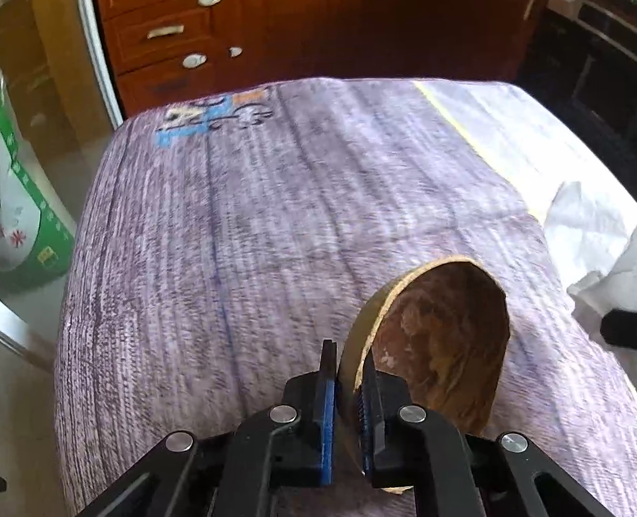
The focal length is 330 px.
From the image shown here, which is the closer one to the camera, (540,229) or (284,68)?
(540,229)

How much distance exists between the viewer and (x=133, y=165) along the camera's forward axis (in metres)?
0.258

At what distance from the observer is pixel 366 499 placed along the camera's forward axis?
0.410ft

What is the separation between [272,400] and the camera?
0.154 meters

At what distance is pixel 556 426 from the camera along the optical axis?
139 millimetres

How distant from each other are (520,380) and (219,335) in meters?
0.174

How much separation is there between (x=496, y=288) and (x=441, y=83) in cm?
33.9

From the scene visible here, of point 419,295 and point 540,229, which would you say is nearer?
point 419,295

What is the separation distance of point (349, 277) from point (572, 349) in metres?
0.160

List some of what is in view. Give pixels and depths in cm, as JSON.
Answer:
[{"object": "purple woven cloth", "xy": [245, 252], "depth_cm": 20.6}, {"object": "brown coconut-shell bowl", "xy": [445, 344], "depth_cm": 15.2}]

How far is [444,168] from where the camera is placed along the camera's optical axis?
263 mm

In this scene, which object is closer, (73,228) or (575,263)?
(575,263)

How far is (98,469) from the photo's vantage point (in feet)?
0.400

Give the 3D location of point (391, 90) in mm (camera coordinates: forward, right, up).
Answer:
(342, 81, 195)

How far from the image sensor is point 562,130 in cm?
34.4

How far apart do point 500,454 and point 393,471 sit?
25mm

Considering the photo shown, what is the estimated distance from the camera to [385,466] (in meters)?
0.063

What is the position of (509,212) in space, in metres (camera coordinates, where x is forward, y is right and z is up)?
(0.237, 0.154, 0.039)
